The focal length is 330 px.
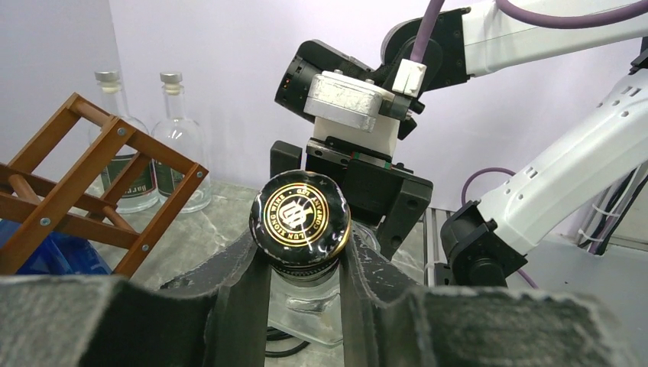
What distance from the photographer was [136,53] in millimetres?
708

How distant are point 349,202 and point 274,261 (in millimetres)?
173

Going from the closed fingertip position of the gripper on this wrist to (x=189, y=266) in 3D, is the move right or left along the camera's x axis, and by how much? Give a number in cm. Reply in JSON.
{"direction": "left", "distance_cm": 18.8}

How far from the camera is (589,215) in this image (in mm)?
599

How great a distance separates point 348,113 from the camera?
0.187 metres

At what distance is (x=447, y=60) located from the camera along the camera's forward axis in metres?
0.270

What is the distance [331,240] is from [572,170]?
31.4 cm

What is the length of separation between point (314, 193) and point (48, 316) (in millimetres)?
79

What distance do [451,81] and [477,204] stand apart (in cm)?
16.6

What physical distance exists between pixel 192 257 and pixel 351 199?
0.341 meters

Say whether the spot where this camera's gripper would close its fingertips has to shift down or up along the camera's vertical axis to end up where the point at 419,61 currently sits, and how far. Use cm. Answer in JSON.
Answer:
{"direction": "up", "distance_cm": 11.1}

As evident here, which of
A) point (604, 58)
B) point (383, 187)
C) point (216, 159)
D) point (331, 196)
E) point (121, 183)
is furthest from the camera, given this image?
point (216, 159)

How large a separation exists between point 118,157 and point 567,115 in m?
0.759

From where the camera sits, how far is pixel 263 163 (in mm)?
744

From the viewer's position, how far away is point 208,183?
65.2 cm

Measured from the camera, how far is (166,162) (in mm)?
375

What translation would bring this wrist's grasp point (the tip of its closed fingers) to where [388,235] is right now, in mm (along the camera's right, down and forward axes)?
(53, 18, 89)

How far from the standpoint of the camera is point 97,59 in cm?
67.1

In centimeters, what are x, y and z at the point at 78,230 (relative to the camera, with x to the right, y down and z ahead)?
(-24.5, 4.5, 32.6)

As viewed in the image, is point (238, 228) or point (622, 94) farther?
point (238, 228)

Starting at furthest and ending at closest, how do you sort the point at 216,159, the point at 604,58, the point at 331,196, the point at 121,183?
1. the point at 216,159
2. the point at 604,58
3. the point at 121,183
4. the point at 331,196

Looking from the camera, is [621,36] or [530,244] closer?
[621,36]

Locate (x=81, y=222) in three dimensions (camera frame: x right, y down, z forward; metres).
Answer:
(-0.241, 0.036, 0.326)

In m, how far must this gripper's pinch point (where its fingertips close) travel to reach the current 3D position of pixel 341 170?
0.111

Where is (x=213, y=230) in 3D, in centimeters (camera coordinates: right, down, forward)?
(-18.7, 7.7, 56.3)

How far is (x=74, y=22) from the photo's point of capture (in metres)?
0.612

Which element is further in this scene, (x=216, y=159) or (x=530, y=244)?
(x=216, y=159)
